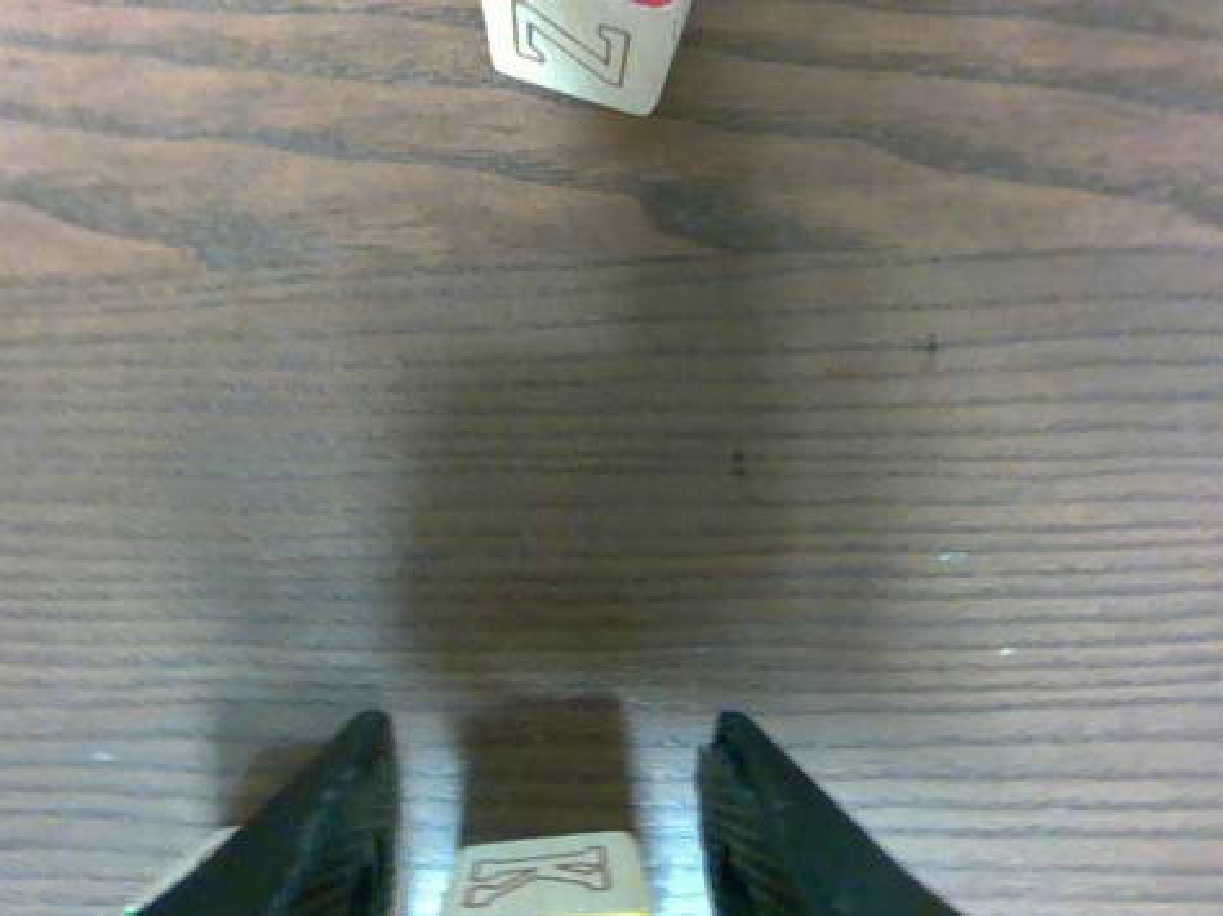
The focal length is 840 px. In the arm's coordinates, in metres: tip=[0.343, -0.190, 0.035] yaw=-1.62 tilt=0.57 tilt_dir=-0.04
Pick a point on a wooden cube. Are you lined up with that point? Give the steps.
Wooden cube: pixel (556, 881)
Where the gripper would land: (537, 699)
Gap right in the image ≈ 0.003 m
Gap up in the image ≈ -0.022 m
Image right, in the arm's axes = (cos(yaw), sin(yaw)) = (cos(-1.62), sin(-1.62)) = (-0.049, -0.999)
Image up, in the arm's axes = (-sin(yaw), cos(yaw)) = (0.999, -0.049)
Move = gap right × image right + gap up × image up = 0.003 × (-0.049, -0.999) + (-0.022) × (0.999, -0.049) = (-0.022, -0.002) m
Goal = tip + move = (0.343, -0.190) + (-0.022, -0.002) = (0.321, -0.192) m
Length of the move = √((-0.022)² + (-0.002)²) = 0.022 m
Lined up (within 0.02 m)? 0.022 ≥ 0.02, so no
